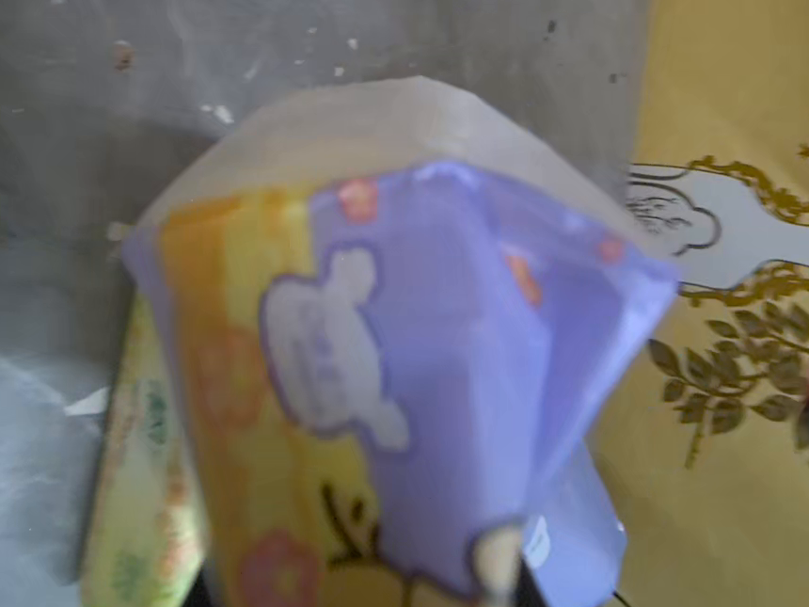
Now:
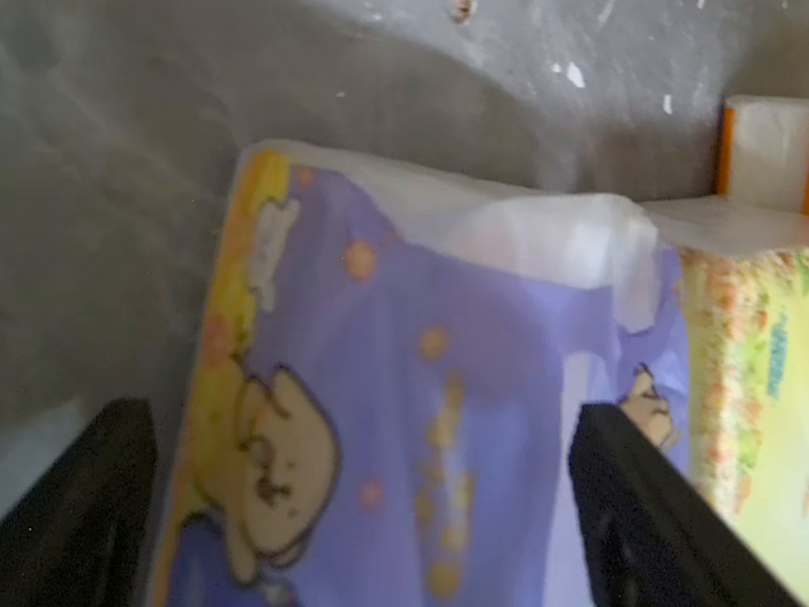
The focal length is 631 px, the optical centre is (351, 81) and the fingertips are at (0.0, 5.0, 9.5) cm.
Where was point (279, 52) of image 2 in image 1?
out of view
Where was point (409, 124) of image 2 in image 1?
[74, 137]
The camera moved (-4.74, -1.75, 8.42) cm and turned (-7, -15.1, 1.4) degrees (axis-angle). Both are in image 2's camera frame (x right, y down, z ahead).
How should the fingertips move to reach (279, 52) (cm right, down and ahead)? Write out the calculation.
Match in image 1: out of view, so can't triangulate
Depth ≈ 12.4 cm
Right of the camera = (x - centre x) × depth / focal length = (279 - 351) × 12.4 / 631 = -1.4 cm
Down from the camera = (y - centre y) × depth / focal length = (52 - 81) × 12.4 / 631 = -0.6 cm
From the fingertips = (right, down, depth) - fingertips = (-1.4, -0.6, 12.4) - (0.0, 5.0, 9.5) = (-1.4, -5.6, 2.9) cm
If I closed now, would that point be between the fingertips? no
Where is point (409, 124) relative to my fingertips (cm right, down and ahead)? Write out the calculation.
Match in image 1: (74, 137)
Lens distortion: small
Corrected for the turn = (74, 137) rotated by (7, 15.1, -1.4) degrees = (257, 62)
Shift in x = 257 - 409 = -152 px
Pixels from centre = 257 - 351 = -94 px
Depth = (focal length × move right - pixels from centre × move ahead) / shift = (631 × (-4.74) - (-94) × 8.42) / (-152) = (-2990.94 - (-791.48)) / (-152) = -2199.46 / (-152) = 14.5 cm
Right of the camera = (x - centre x) × depth / focal length = (409 - 351) × 14.5 / 631 = 1.3 cm
Down from the camera = (y - centre y) × depth / focal length = (124 - 81) × 14.5 / 631 = 1.0 cm
From the fingertips = (right, down, depth) - fingertips = (1.3, 1.0, 14.5) - (0.0, 5.0, 9.5) = (1.3, -4.0, 5.0) cm
If I closed now, would that point be between the fingertips? no
